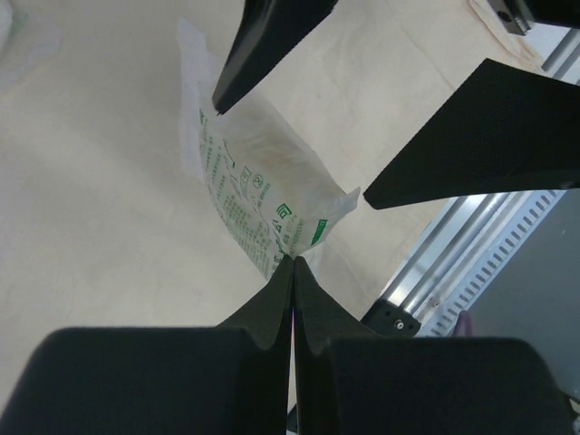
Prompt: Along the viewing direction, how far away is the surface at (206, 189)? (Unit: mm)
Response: 319 millimetres.

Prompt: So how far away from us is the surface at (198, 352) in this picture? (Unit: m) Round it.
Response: 0.03 metres.

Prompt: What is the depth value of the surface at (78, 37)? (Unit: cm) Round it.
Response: 26 centimetres.

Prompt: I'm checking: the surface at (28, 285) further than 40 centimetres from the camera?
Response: No.

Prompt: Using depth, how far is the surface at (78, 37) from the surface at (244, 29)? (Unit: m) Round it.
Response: 0.23 metres.

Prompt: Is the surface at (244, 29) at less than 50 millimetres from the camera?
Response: No.

